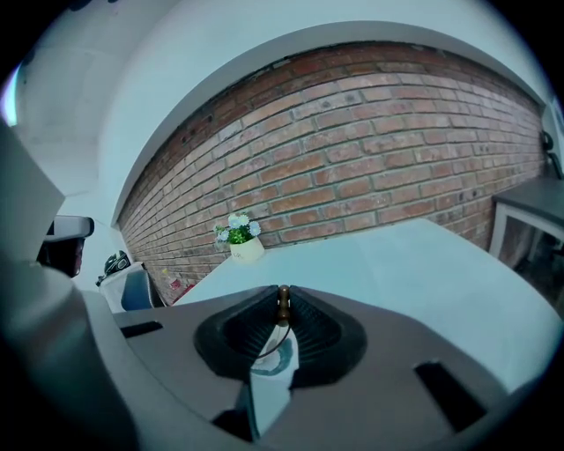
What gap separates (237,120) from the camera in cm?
42.4

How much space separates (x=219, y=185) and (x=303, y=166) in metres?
0.355

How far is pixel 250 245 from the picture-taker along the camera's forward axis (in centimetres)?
45.6

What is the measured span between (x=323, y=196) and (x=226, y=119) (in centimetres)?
49.0

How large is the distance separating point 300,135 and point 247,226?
350mm

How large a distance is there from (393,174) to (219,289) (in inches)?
26.51

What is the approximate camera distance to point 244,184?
1.613 ft

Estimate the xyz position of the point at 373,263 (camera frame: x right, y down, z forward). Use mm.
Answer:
(224, 101, 282)

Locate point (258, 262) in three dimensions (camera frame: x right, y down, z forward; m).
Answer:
(-0.085, 0.145, 0.465)

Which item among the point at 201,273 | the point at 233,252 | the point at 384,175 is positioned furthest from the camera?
the point at 201,273

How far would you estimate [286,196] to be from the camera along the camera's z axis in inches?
18.16

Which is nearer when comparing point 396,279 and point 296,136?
point 396,279

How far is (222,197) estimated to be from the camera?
1.763ft

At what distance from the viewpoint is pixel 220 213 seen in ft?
1.849

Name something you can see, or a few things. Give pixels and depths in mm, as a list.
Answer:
- spoon (284, 304): 98 mm

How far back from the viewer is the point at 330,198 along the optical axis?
1.384 feet

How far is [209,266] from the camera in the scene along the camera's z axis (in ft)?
2.293

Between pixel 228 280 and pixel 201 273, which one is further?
pixel 201 273
